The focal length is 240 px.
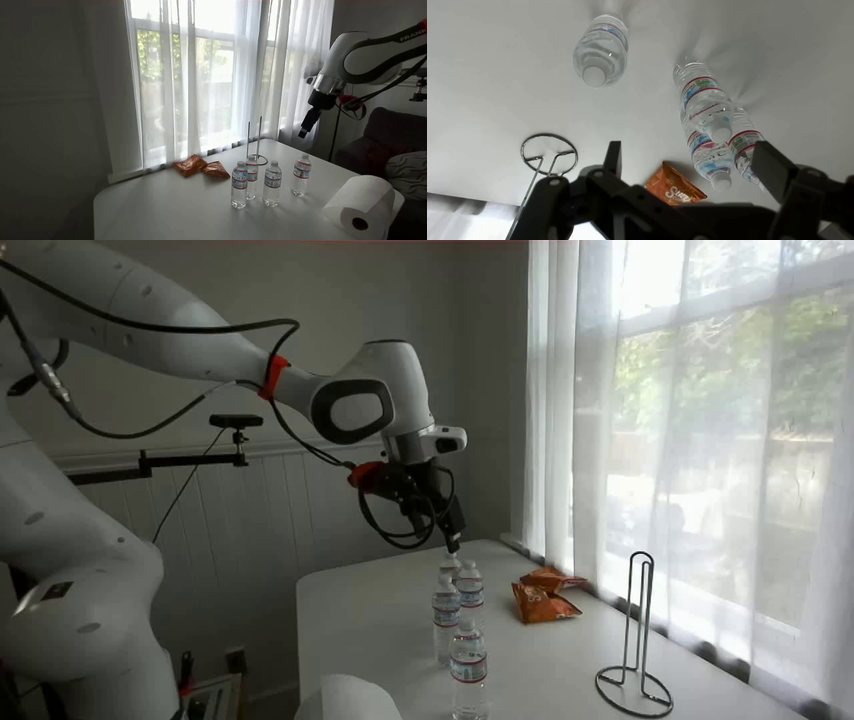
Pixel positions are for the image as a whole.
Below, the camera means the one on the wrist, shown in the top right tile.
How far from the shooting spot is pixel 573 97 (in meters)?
0.493

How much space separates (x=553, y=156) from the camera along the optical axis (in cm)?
57.9

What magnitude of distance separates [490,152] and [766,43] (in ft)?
2.077

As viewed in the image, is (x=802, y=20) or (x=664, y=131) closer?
(x=802, y=20)

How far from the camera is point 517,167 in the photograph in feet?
1.963

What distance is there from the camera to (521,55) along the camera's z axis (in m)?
0.444

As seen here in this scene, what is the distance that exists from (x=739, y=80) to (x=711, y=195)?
0.339 m

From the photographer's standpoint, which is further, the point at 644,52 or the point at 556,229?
the point at 644,52

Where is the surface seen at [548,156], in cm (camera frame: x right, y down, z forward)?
(-21.9, 8.3, 57.7)

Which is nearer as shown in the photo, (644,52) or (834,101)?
(644,52)

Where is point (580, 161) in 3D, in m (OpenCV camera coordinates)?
(-0.149, 0.098, 0.590)

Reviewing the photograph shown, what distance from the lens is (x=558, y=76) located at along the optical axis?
467 millimetres

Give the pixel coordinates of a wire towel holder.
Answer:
(548, 135)

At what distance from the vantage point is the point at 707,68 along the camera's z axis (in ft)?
1.423

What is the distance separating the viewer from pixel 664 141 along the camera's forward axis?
0.565m

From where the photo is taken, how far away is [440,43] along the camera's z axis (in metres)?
0.429

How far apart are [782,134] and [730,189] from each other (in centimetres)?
20.1

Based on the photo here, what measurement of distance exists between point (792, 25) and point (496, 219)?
818 millimetres
